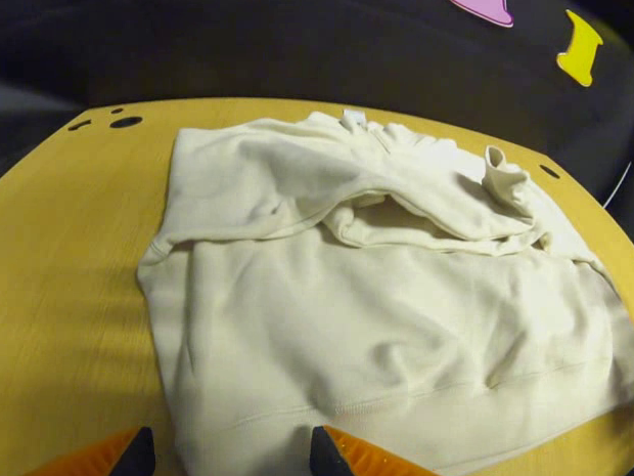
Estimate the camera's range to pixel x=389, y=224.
263 mm

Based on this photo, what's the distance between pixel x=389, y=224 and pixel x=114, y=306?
216 mm

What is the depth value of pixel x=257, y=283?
199 mm

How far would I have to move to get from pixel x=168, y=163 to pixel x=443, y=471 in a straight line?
386 mm

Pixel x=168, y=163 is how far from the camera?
328 mm

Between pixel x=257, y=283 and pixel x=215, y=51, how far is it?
470 mm

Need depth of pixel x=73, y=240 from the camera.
216 mm

